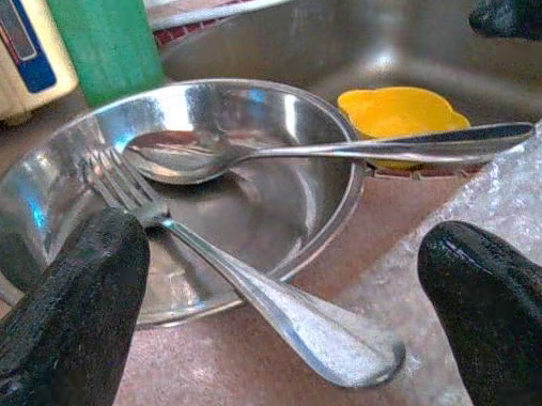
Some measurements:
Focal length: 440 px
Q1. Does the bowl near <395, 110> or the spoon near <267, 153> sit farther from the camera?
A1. The bowl

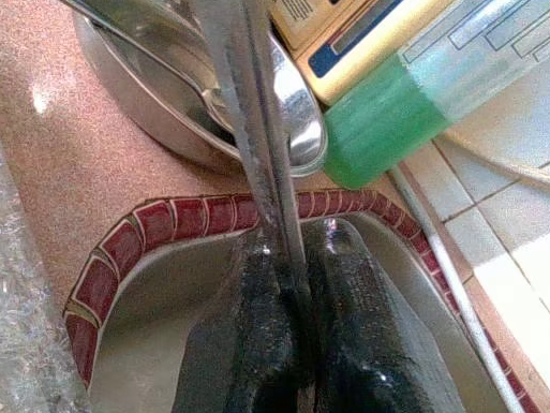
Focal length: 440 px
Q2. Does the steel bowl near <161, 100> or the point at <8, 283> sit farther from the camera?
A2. The steel bowl near <161, 100>

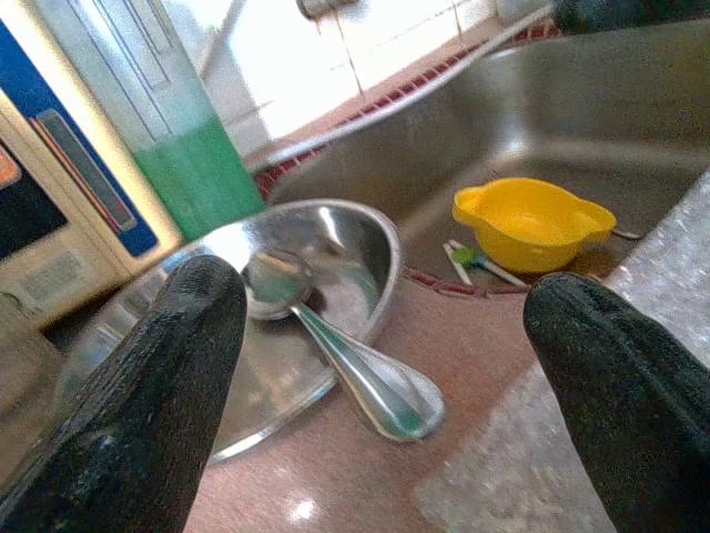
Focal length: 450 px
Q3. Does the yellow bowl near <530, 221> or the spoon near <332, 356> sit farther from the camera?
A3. The yellow bowl

